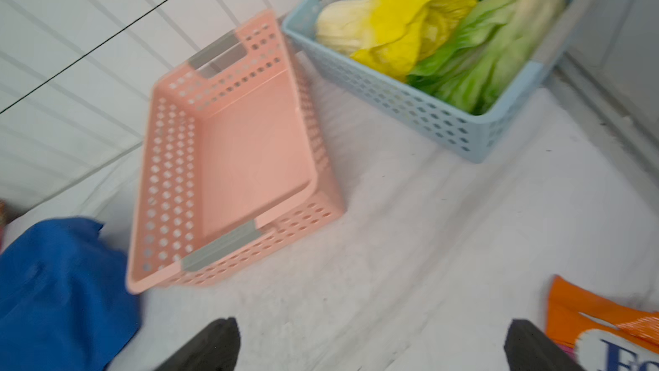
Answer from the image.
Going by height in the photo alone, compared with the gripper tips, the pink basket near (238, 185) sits higher.
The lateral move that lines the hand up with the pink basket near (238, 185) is 7 inches left.
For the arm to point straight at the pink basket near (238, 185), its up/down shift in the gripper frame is 4 inches down.
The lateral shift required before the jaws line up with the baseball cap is 13 inches left.
